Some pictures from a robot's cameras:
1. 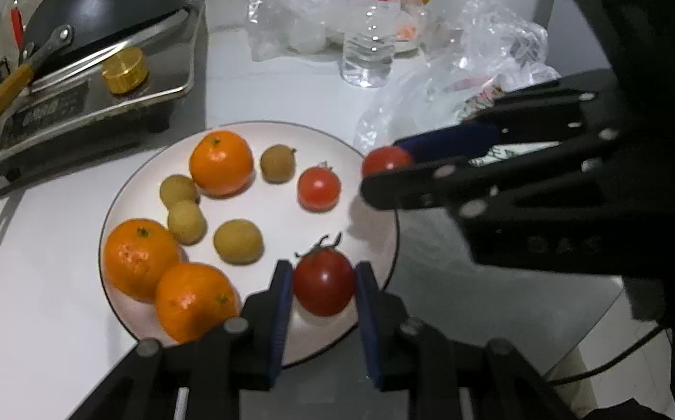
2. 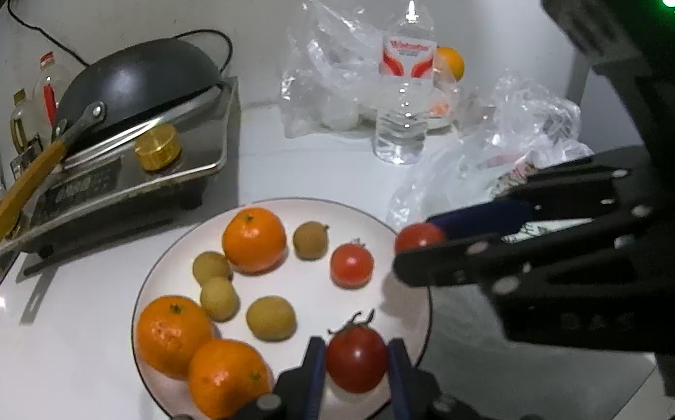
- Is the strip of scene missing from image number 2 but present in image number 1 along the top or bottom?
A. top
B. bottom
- B
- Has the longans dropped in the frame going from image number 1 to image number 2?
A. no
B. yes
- B
